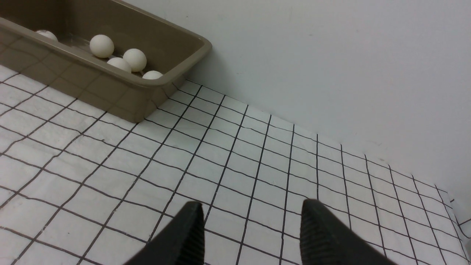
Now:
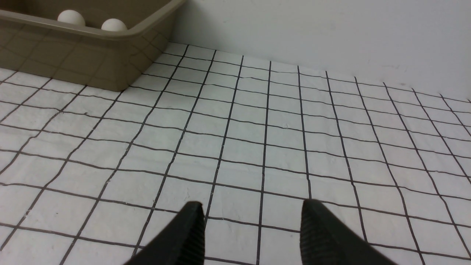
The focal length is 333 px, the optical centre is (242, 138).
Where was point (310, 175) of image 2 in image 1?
[284, 234]
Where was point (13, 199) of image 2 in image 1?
[33, 213]
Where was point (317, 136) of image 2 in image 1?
[298, 198]
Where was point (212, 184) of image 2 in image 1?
hidden
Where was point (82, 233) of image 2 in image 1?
[87, 255]
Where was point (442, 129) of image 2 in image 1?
[405, 210]
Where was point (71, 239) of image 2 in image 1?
[77, 259]
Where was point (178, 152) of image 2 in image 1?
[176, 192]
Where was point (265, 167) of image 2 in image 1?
[248, 220]
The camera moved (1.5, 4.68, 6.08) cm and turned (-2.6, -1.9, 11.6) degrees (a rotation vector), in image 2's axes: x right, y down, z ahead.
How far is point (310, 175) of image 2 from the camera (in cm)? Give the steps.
In image 1: (284, 234)
Lens distortion: small
Corrected for the turn = (284, 234) rotated by (2.6, 1.9, -11.6) degrees = (312, 207)
Parallax in y = 207 - 175 = 32 px
Pixels from centre = 207 - 138 = 69 px
Depth = (focal length × move down - pixels from centre × move ahead) / parallax = (333 × 4.68 - 69 × 6.08) / 32 = (1558.44 - 419.52) / 32 = 1138.92 / 32 = 35.6 cm
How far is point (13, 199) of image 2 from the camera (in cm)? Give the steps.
In image 1: (33, 213)
Lens distortion: small
Corrected for the turn = (33, 213) rotated by (2.6, 1.9, -11.6) degrees = (67, 234)
Parallax in x = 67 - 13 = 54 px
Pixels from centre = 67 - 242 = -175 px
Depth = (focal length × move right - pixels from centre × move ahead) / parallax = (333 × 1.5 - (-175) × 6.08) / 54 = (499.5 - (-1064)) / 54 = 1563.5 / 54 = 29.0 cm
